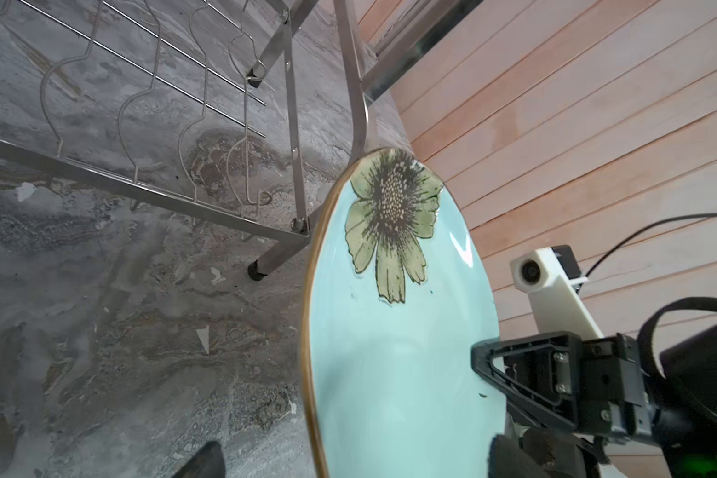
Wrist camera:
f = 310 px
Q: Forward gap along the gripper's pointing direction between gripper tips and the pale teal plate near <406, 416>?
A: 5 centimeters
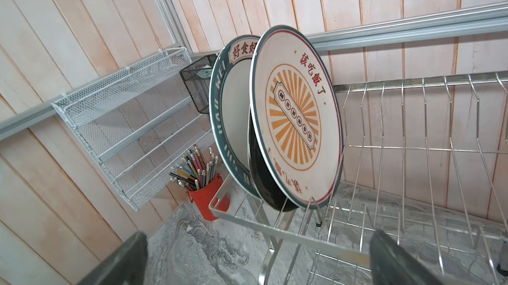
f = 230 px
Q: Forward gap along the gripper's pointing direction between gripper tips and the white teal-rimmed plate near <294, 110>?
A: 19 centimeters
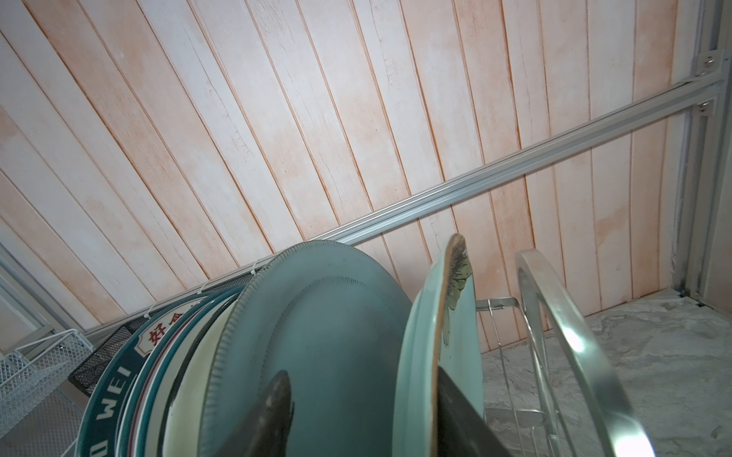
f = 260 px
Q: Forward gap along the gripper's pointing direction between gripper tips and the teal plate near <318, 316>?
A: 8 centimeters
